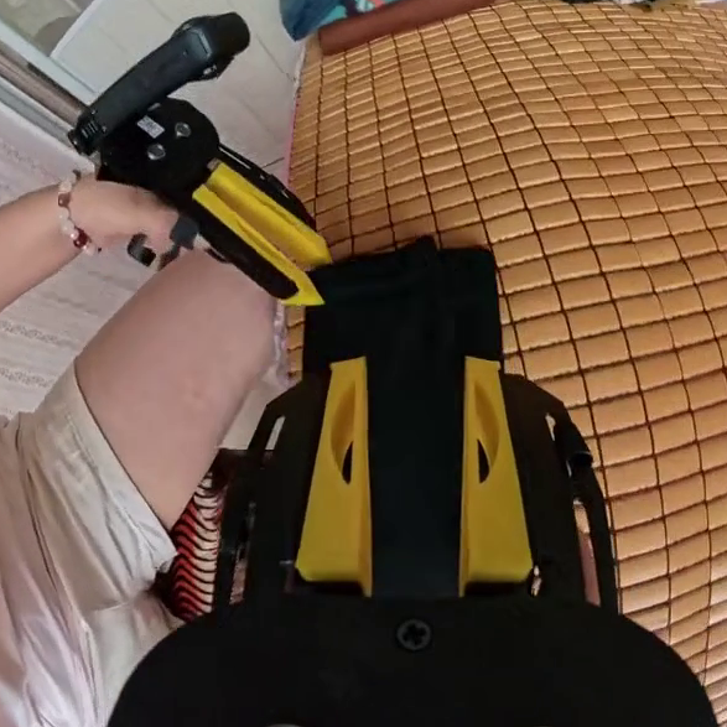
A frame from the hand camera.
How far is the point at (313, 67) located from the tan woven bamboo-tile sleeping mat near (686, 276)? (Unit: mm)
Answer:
592
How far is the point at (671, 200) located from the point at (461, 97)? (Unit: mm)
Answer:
248
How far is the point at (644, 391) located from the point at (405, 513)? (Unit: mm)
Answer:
190
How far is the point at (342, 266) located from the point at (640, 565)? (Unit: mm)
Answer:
324
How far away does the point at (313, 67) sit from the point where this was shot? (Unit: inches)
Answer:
17.4
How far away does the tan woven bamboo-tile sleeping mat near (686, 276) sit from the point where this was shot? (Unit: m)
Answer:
0.184
